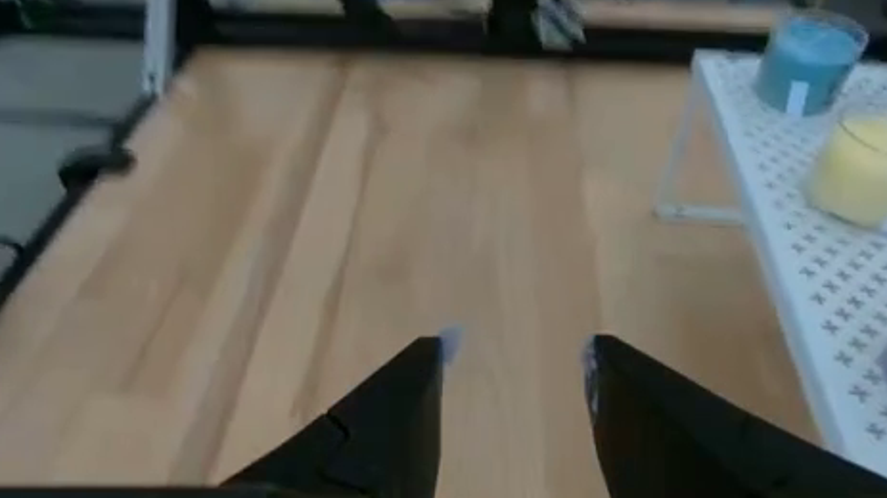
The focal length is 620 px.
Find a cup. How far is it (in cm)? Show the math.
Location: (818, 41)
Edge pixels: (783, 110), (831, 14)
Size in the image = sqrt((831 - 783)^2 + (110 - 14)^2) = 107 px
Physical size: about 6.8 cm
Depth = focal length * physical size / size in the image = 620 * 6.8 / 107 = 39.4 cm
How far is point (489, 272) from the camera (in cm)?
46.5
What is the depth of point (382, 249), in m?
0.480
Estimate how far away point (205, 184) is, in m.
0.536
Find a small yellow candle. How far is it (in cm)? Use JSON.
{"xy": [878, 161], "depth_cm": 27.6}
